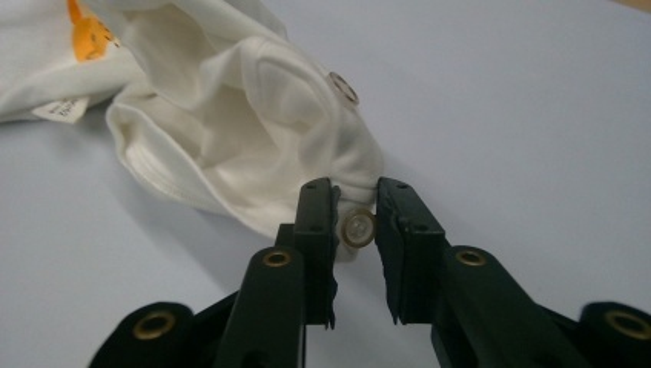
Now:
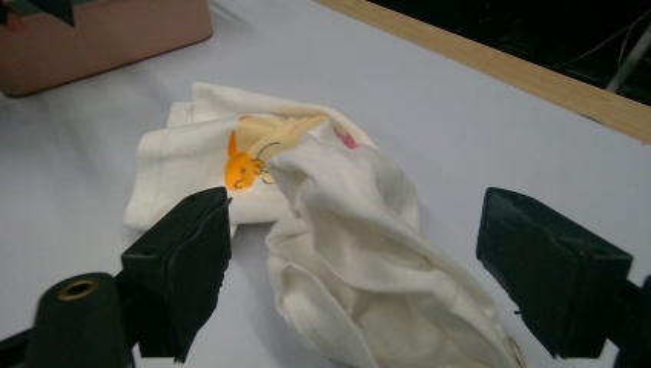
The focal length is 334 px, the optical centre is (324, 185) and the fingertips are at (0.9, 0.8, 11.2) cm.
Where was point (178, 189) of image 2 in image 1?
[14, 66]
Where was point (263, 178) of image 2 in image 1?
[116, 43]
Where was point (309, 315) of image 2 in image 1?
[151, 162]
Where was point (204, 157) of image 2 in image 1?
[39, 24]
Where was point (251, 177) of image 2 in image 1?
[103, 44]
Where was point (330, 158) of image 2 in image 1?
out of view
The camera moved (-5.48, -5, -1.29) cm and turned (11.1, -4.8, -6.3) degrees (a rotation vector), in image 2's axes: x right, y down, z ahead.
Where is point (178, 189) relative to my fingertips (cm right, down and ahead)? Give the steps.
Same point in image 1: (14, 66)
Lens distortion: small
Without the rotation = (14, 66) rotated by (-11.1, 4.8, 6.3) degrees = (86, 113)
Parallax in x = 86 - 178 = -92 px
Pixels from centre = 86 - 324 = -238 px
Depth = (focal length * move right - pixels from centre * move ahead) / parallax = (334 * (-5.48) - (-238) * (-1.29)) / (-92) = (-1830.32 - 307.02) / (-92) = -2137.34 / (-92) = 23.2 cm
Right of the camera = (x - centre x) * depth / focal length = (178 - 324) * 23.2 / 334 = -10.1 cm
Down from the camera = (y - centre y) * depth / focal length = (189 - 185) * 23.2 / 334 = 0.3 cm
From the fingertips = (right, down, depth) - fingertips = (-10.1, 0.3, 23.2) - (0.9, 0.8, 11.2) = (-11.0, -0.5, 12.0) cm
Between the fingers? no
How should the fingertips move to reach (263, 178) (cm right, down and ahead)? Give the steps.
Same point in image 1: (116, 43)
Lens distortion: small
Without the rotation = (116, 43) rotated by (-11.1, 4.8, 6.3) degrees = (176, 101)
Parallax in x = 176 - 263 = -87 px
Pixels from centre = 176 - 324 = -148 px
Depth = (focal length * move right - pixels from centre * move ahead) / parallax = (334 * (-5.48) - (-148) * (-1.29)) / (-87) = (-1830.32 - 190.92) / (-87) = -2021.24 / (-87) = 23.2 cm
Right of the camera = (x - centre x) * depth / focal length = (263 - 324) * 23.2 / 334 = -4.2 cm
Down from the camera = (y - centre y) * depth / focal length = (178 - 185) * 23.2 / 334 = -0.5 cm
From the fingertips = (right, down, depth) - fingertips = (-4.2, -0.5, 23.2) - (0.9, 0.8, 11.2) = (-5.1, -1.3, 12.0) cm
Between the fingers? no
